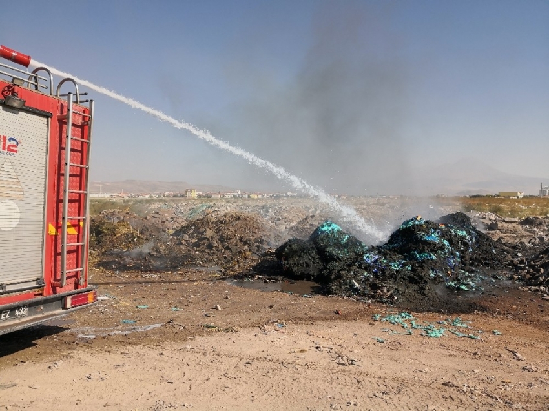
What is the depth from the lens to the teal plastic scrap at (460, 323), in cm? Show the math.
Edges: (451, 323), (468, 326)
True size across the view ≈ 32.4 cm
Size in pixels = √((468 − 451)² + (326 − 323)²) = 17 px
Focal length ≈ 400 px
Distance from the camera = focal length × true size ÷ size in pixels = 400 × 32.4 ÷ 17 = 762.4 cm
